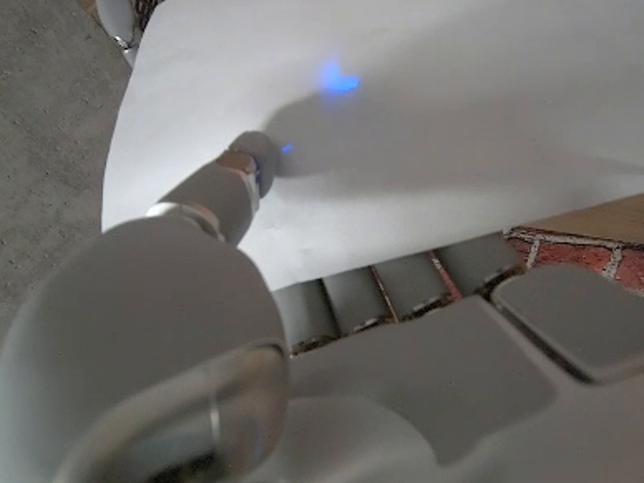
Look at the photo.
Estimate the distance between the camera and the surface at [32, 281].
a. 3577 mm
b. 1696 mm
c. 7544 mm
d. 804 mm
d. 804 mm
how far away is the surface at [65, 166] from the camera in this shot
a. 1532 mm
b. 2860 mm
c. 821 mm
c. 821 mm
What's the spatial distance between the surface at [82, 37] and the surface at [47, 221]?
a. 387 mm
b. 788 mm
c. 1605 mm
a. 387 mm
